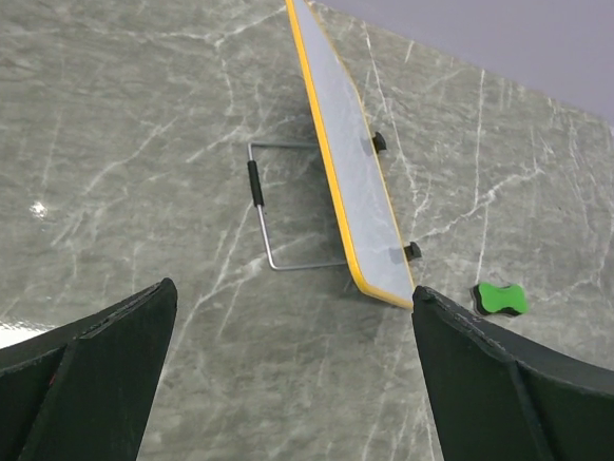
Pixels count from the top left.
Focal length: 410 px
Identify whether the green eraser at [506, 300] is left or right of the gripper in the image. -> Right.
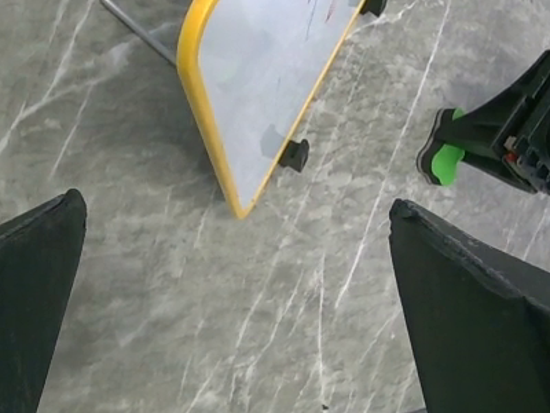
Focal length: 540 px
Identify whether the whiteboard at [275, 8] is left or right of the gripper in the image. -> Right.
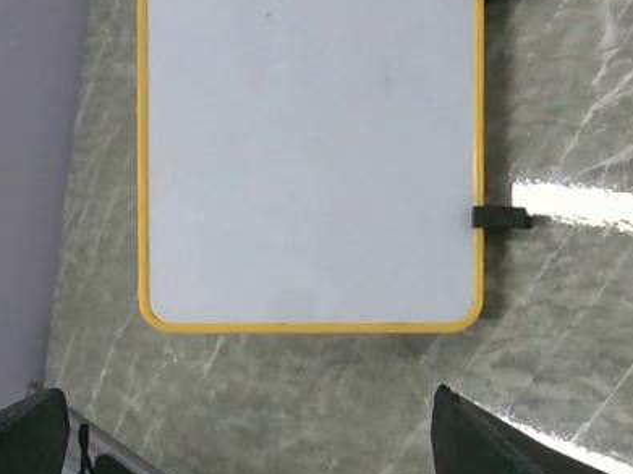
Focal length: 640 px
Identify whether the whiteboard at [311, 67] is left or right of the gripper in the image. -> Right.
